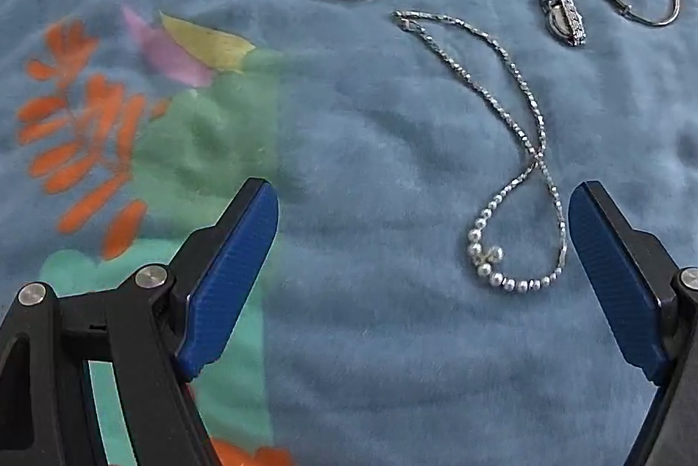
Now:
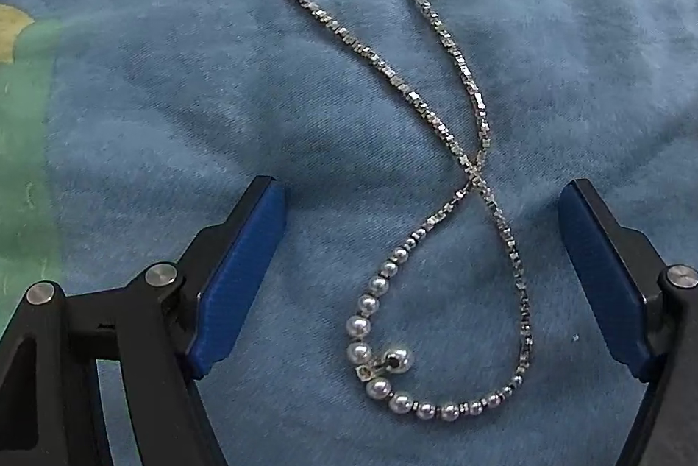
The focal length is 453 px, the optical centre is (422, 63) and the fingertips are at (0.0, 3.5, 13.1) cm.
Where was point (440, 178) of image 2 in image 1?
[519, 159]
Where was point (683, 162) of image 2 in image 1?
[659, 164]
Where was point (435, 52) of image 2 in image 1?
[517, 91]
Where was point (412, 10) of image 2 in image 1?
[504, 67]
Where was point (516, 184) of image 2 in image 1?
[559, 165]
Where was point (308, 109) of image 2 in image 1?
[449, 116]
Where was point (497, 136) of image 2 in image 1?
[549, 139]
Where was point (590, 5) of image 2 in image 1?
[606, 69]
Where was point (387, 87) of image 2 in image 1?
[491, 108]
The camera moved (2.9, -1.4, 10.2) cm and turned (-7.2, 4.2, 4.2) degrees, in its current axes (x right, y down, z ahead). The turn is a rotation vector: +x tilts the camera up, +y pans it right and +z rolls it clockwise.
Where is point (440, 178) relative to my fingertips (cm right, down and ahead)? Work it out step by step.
In image 1: (519, 159)
Lens distortion: small
Without the rotation = (519, 159) rotated by (7.2, -4.2, -4.2) degrees = (488, 94)
Disparity in y = 94 - 178 = -84 px
Pixels from centre = 94 - 63 = 31 px
Depth = (focal length × move down - pixels from centre × move ahead) / disparity = (453 × (-1.4) - 31 × 10.2) / (-84) = (-634.2 - 316.2) / (-84) = -950.4 / (-84) = 11.3 cm
Right of the camera = (x - centre x) × depth / focal length = (440 - 422) × 11.3 / 453 = 0.4 cm
Down from the camera = (y - centre y) × depth / focal length = (178 - 63) × 11.3 / 453 = 2.9 cm
From the fingertips = (right, down, depth) - fingertips = (0.4, 2.9, 11.3) - (0.0, 3.5, 13.1) = (0.4, -0.6, -1.8) cm
Is that point where the fingertips would close? yes
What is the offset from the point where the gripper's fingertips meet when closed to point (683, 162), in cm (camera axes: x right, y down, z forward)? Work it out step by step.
In image 1: (659, 164)
Lens distortion: large, but it mostly cancels out here
Without the rotation = (659, 164) rotated by (7.2, -4.2, -4.2) degrees = (619, 88)
Disparity in y = 88 - 162 = -74 px
Pixels from centre = 88 - 63 = 25 px
Depth = (focal length × move down - pixels from centre × move ahead) / disparity = (453 × (-1.4) - 25 × 10.2) / (-74) = (-634.2 - 255) / (-74) = -889.2 / (-74) = 12.0 cm
Right of the camera ≈ 8.0 cm
Down from the camera ≈ 3.0 cm
From the fingertips = (right, down, depth) - fingertips = (8.0, 3.0, 12.0) - (0.0, 3.5, 13.1) = (8.0, -0.5, -1.1) cm
Is that point where the fingertips would close? no
